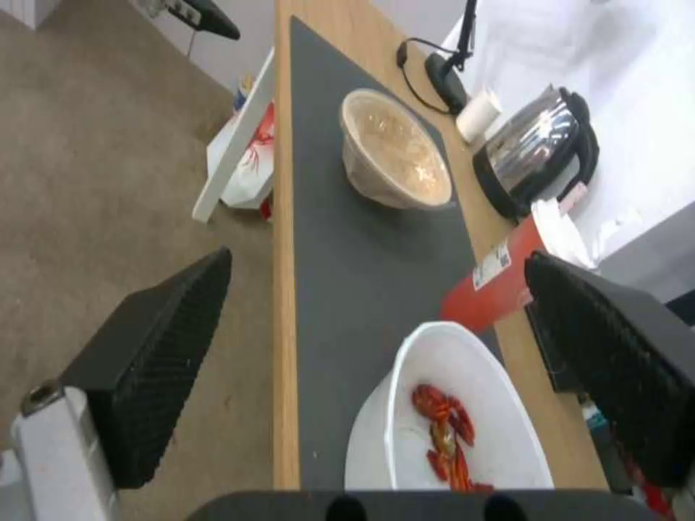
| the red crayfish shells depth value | 41.2 centimetres |
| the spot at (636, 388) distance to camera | 7.5 centimetres |
